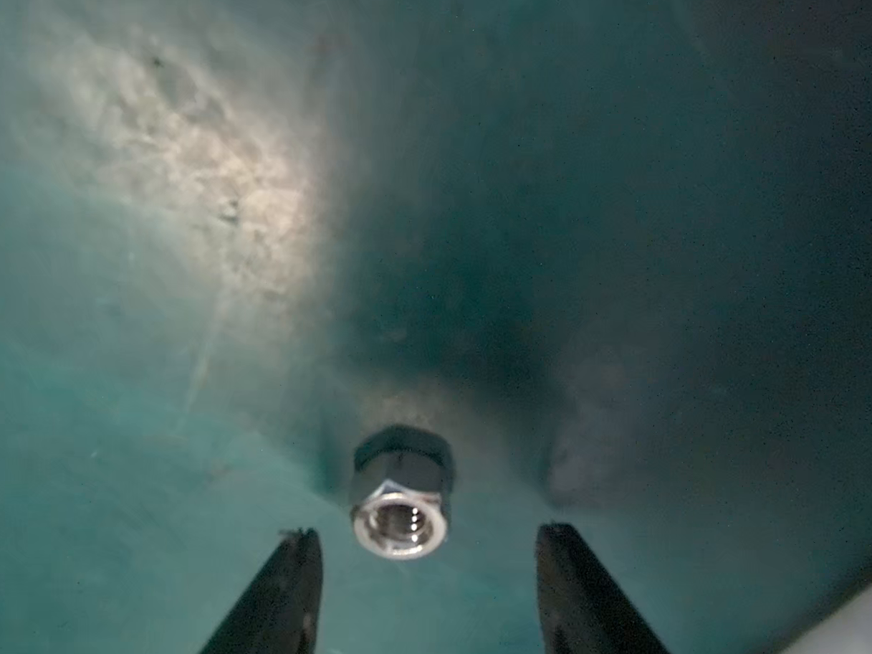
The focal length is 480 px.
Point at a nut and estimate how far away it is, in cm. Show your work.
Location: (400, 483)
Opposite edges: (395, 558), (407, 427)
Apparent span = sqrt((407 - 395)^2 + (558 - 427)^2) = 132 px
Real span: about 2.6 cm
Distance = focal length * real span / apparent span = 480 * 2.6 / 132 = 9.5 cm
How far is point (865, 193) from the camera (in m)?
0.071
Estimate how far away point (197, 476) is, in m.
0.101
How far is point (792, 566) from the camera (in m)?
0.108
